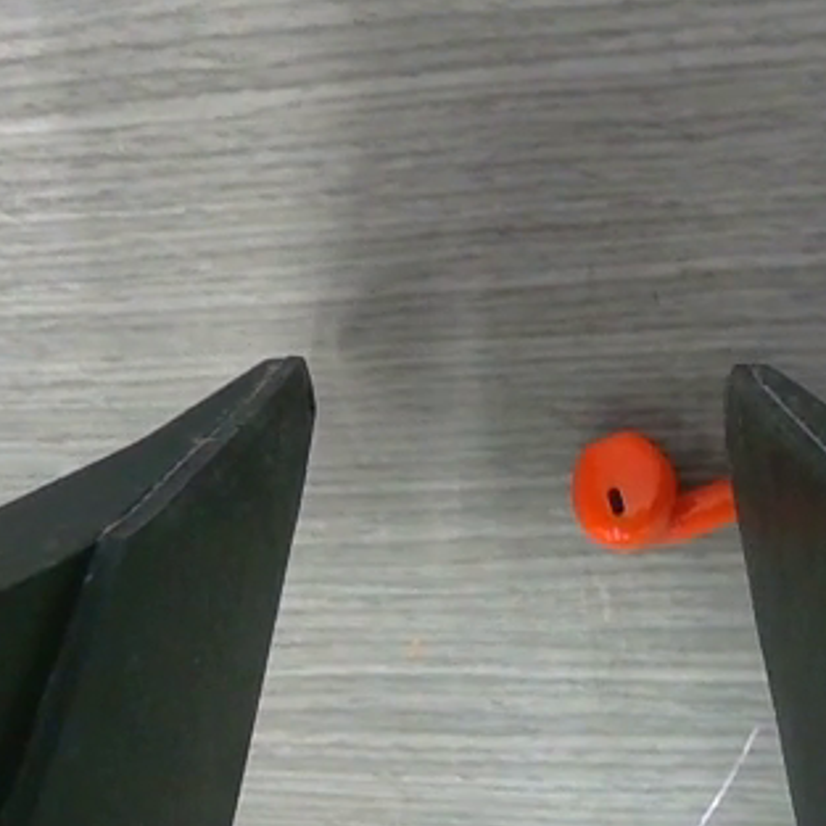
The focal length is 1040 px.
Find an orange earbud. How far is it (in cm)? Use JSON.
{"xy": [629, 505], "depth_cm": 14.9}
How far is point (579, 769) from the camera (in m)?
0.17
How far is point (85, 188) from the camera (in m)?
0.16
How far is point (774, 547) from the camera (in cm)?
12.1
